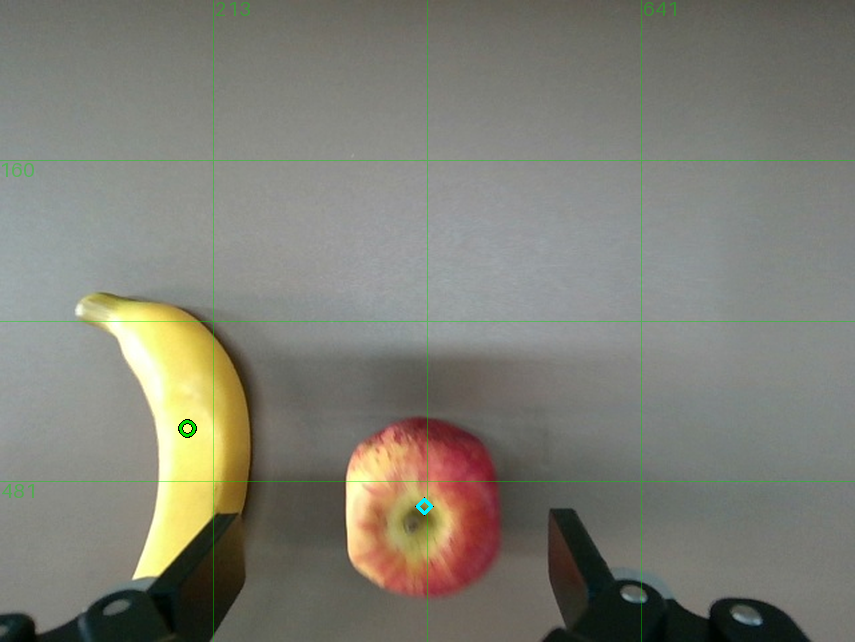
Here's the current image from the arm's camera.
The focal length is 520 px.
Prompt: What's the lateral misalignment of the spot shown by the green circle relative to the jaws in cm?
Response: Measured sideways from the fingers, the position of the spot shown by the green circle is 10.1 cm to the left.

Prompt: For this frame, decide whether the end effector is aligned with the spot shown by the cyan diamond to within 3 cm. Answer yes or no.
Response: yes

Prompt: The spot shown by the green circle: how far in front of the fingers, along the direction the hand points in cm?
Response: Projected onto the approach axis, the distance from the fingertips to the spot shown by the green circle comes to 7.1 cm.

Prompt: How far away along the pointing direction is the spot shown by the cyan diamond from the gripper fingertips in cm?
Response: Only counting the approach direction, the spot shown by the cyan diamond is forward of the fingertip plane by 4.2 cm.

